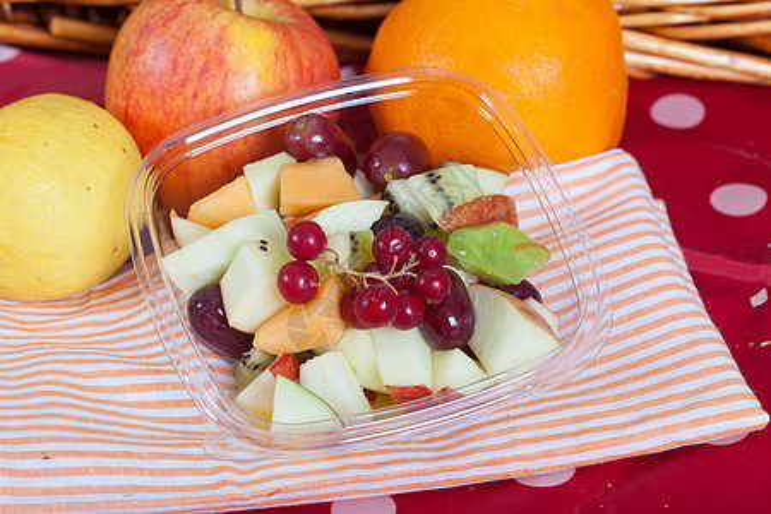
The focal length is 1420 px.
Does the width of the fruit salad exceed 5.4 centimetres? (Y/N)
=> Y
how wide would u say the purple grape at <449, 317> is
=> around 1.5 centimetres
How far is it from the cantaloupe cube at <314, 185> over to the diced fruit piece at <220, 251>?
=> around 3.7 centimetres
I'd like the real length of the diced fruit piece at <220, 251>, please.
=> around 3.9 centimetres
